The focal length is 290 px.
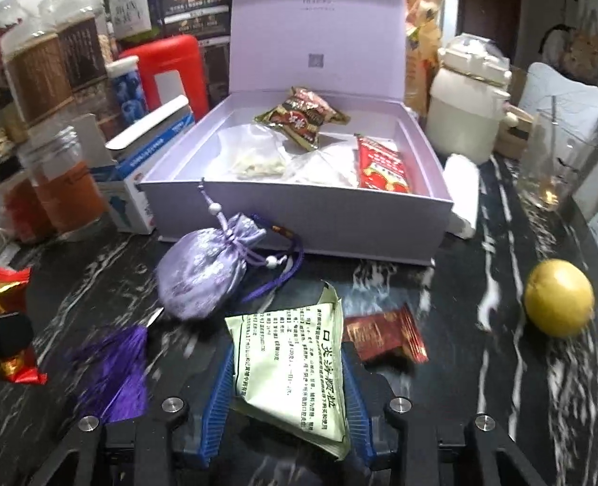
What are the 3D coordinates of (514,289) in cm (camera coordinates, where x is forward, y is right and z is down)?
(18.8, 17.6, 3.3)

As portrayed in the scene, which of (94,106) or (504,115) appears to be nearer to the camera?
(94,106)

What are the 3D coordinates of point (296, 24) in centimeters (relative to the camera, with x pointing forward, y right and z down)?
(29.6, 0.1, -27.7)

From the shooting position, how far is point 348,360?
0.100 meters

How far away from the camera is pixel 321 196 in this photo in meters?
0.180

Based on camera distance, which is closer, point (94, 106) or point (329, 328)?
point (329, 328)

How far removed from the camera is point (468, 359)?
0.151m

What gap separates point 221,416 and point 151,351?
4.02 inches

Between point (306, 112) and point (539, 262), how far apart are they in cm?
28.2

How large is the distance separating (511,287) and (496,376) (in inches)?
3.29

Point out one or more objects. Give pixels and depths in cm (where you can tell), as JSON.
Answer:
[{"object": "small packet", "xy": [382, 332], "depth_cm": 15.2}, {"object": "desk", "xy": [458, 279], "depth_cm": 19.7}, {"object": "open box", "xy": [303, 212], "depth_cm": 19.1}, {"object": "round fruit", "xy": [559, 298]}, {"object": "drawstring pouch", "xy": [202, 274], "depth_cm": 16.1}]

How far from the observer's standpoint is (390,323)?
0.517ft

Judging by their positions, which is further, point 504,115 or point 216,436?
point 504,115

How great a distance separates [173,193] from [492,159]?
16.45 inches

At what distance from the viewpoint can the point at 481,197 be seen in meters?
0.279

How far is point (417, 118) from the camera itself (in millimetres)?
334

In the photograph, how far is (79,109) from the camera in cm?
20.3

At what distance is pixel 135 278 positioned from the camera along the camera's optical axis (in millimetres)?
199
